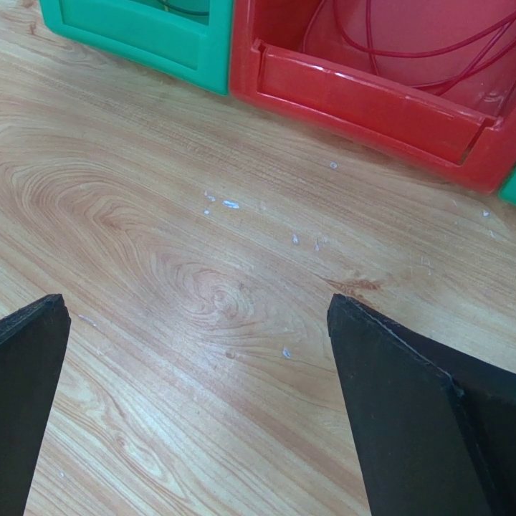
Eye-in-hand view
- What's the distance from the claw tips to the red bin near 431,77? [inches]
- It measures 6.3 inches.
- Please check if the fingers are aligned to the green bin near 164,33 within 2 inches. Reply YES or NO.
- YES
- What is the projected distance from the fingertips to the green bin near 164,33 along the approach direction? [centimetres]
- The green bin near 164,33 is 13.8 centimetres ahead.
